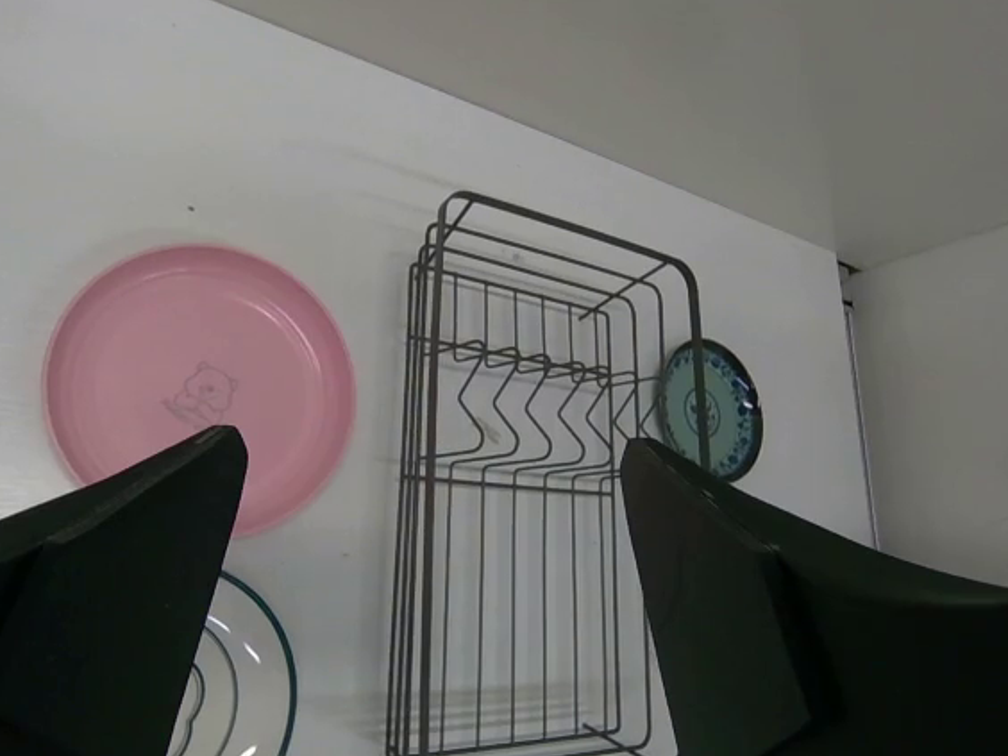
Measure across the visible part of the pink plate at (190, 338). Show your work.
Actual span ≈ 19.7 cm
Edge pixels: (56, 330), (348, 431)
Span in the image = sqrt((348 - 56)^2 + (431 - 330)^2) = 309 px
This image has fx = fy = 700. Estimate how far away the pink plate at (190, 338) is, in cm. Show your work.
Depth = focal length * actual span / span in the image = 700 * 19.7 / 309 = 44.6 cm
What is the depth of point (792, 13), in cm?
53.7
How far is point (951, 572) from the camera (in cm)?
82.1
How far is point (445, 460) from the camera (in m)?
0.57
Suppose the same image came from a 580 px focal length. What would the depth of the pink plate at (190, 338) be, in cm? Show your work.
Depth = focal length * actual span / span in the image = 580 * 19.7 / 309 = 37.0 cm
